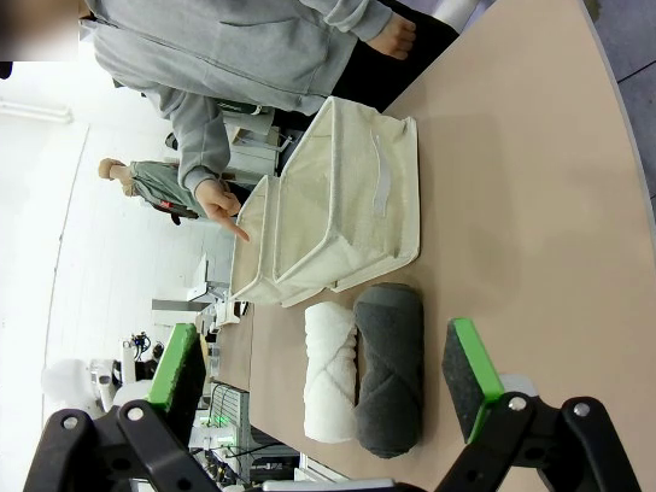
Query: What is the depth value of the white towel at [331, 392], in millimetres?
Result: 606 mm
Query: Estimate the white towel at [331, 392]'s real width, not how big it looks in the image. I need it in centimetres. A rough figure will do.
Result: 7 cm
